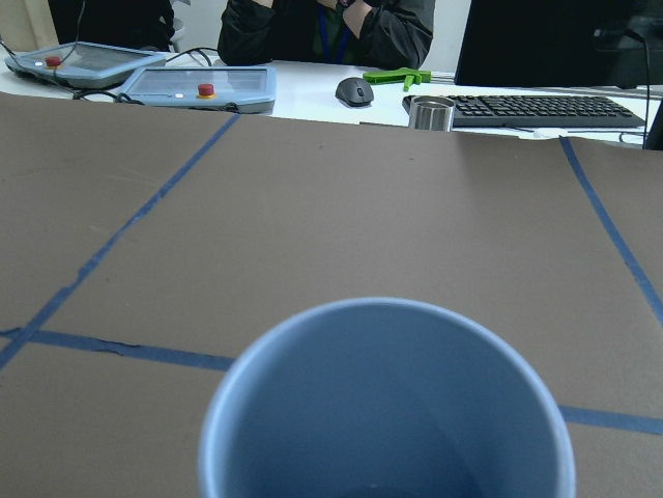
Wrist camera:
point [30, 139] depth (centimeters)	53
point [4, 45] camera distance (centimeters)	119
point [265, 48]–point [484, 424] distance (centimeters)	118
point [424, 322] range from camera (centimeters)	15
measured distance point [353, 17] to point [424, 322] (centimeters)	116
